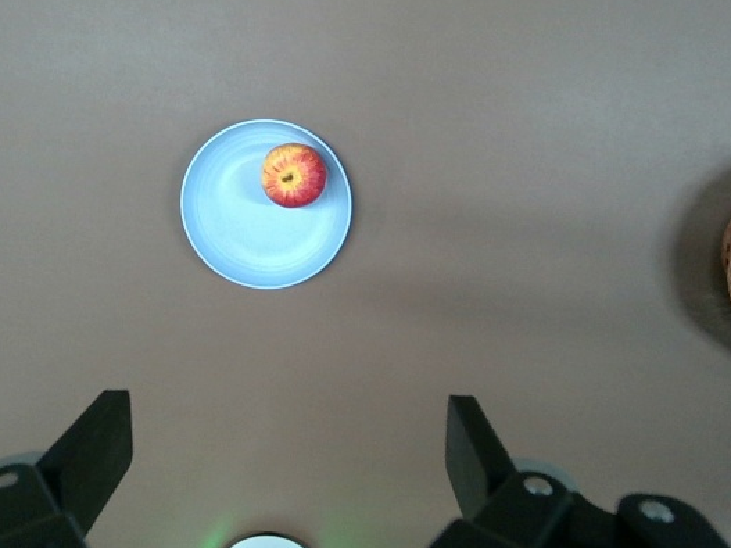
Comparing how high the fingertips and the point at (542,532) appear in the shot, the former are higher.
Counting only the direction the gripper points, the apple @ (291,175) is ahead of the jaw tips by 42.9 centimetres.
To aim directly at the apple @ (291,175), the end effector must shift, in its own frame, up.
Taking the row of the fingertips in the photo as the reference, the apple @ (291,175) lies above it.
